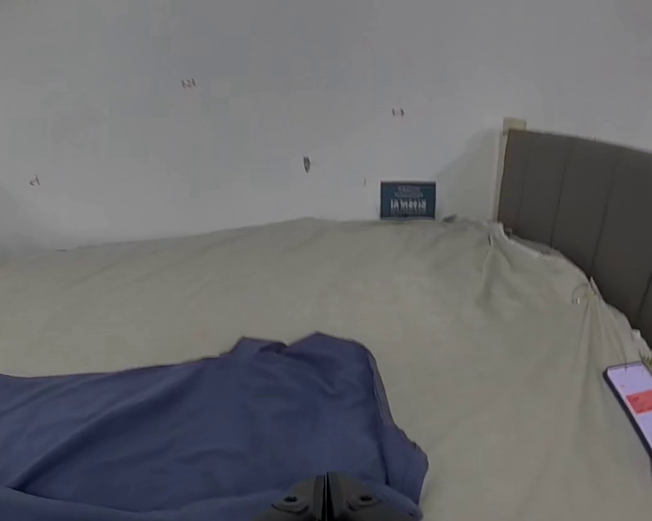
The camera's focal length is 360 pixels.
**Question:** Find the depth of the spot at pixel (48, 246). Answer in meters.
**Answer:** 1.104 meters

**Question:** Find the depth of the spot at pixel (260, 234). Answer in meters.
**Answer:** 0.974 meters

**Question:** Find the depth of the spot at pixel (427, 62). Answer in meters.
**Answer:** 0.965 meters

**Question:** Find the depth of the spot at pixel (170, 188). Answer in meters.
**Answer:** 1.070 meters

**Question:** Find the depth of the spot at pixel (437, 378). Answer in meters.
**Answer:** 0.403 meters

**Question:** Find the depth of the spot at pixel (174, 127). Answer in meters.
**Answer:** 1.004 meters

